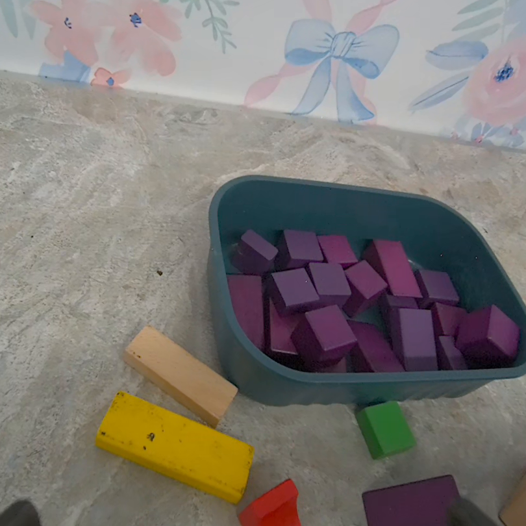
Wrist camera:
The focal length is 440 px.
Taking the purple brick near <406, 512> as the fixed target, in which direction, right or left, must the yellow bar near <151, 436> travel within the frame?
Right.
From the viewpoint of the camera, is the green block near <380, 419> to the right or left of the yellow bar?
Right.
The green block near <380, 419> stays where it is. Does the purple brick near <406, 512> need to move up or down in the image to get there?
Up.
